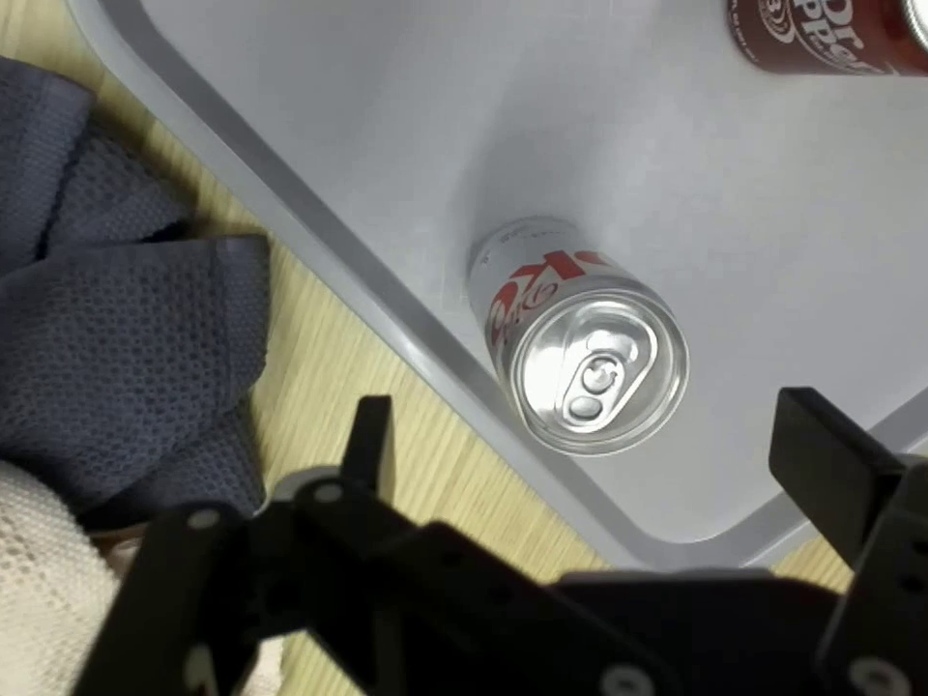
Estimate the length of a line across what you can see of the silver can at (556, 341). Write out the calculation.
True size ≈ 5.2 cm
Endpoints: (496, 373), (653, 292)
Apparent size = √((653 - 496)² + (373 - 292)²) = 177 px
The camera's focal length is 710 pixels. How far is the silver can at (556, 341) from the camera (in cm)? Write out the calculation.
Distance from the camera = focal length × true size / apparent size = 710 × 5.2 / 177 = 20.9 cm
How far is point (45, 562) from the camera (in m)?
0.26
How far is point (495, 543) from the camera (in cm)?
35.7
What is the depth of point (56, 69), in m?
0.27
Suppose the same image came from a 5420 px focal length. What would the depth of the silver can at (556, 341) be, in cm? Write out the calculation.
Distance from the camera = focal length × true size / apparent size = 5420 × 5.2 / 177 = 159.2 cm
